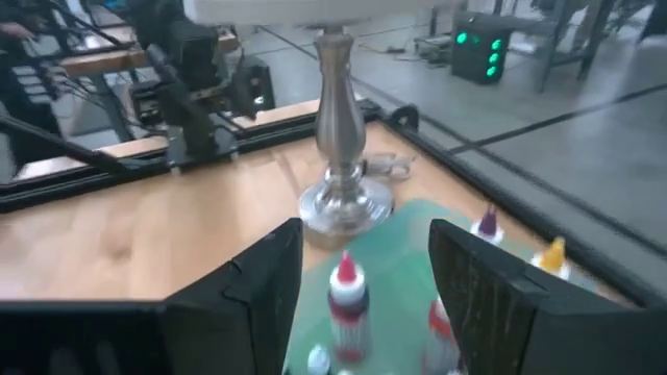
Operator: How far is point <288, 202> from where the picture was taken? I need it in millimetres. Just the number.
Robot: 517
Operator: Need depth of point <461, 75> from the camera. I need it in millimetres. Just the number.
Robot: 3507
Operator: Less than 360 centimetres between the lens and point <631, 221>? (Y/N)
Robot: Y
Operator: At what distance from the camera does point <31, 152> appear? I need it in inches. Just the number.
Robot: 21.4
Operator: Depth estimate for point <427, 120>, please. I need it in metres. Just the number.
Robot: 2.653
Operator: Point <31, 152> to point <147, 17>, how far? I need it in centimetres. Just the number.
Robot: 31.6
